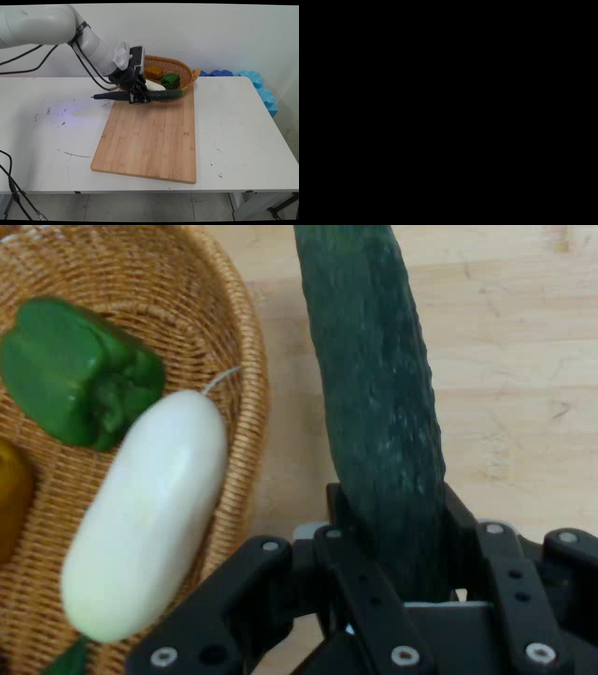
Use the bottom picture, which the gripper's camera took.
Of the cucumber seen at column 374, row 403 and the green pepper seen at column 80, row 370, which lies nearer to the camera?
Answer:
the cucumber
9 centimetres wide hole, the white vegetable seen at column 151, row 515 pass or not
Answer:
yes
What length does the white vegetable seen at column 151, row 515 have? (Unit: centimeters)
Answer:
15.3 centimetres
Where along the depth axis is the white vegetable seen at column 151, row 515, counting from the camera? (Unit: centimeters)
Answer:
28.1 centimetres
